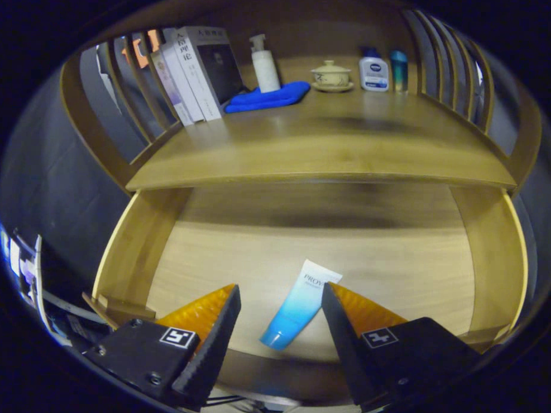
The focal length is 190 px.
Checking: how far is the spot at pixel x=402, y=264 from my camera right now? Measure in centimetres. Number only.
19.0
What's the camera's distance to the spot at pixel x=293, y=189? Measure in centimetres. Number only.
30.2
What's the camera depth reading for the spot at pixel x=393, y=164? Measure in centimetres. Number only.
13.6
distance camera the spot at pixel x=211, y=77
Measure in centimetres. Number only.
25.4
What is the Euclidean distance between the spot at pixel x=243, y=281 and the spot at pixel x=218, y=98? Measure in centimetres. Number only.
35.0
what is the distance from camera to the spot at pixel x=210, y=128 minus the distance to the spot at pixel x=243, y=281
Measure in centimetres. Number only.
5.4
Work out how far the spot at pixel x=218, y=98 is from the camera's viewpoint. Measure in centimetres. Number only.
29.1
